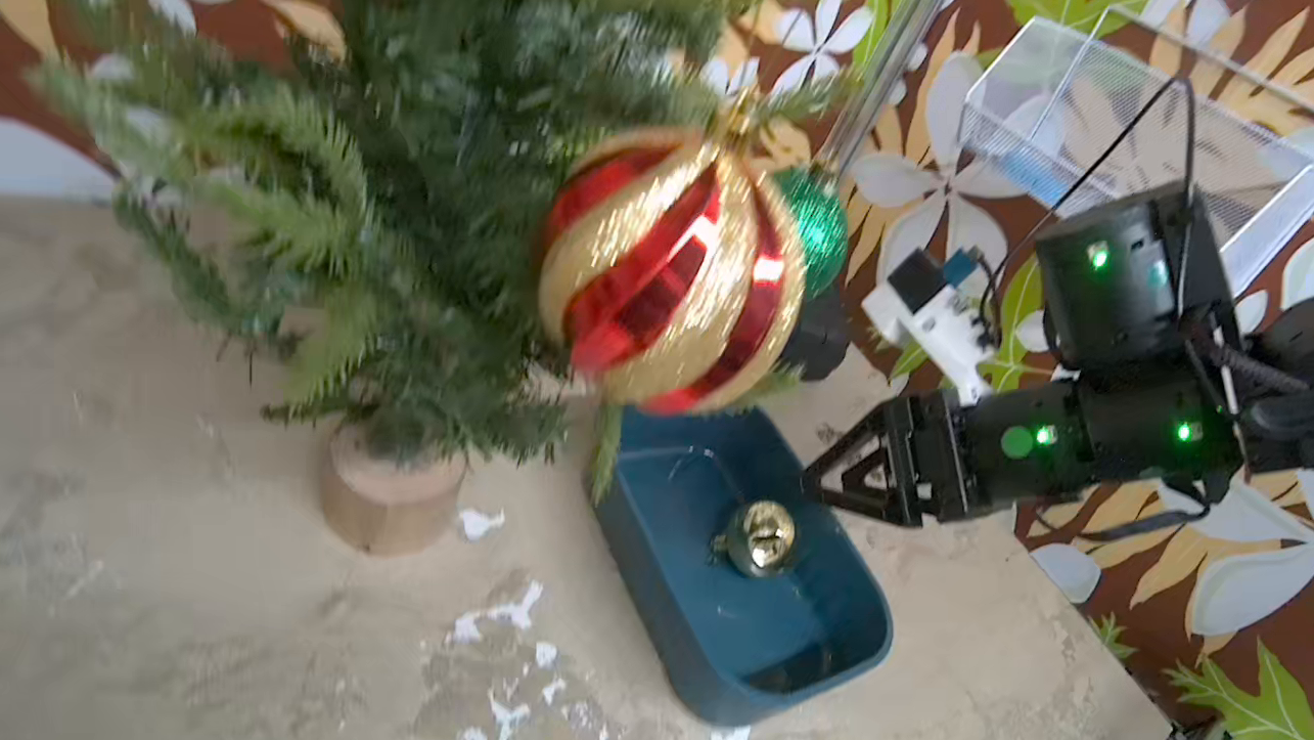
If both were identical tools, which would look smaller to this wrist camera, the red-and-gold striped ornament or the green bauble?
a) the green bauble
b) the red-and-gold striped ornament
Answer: a
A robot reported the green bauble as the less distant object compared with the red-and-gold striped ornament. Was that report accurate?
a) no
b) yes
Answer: a
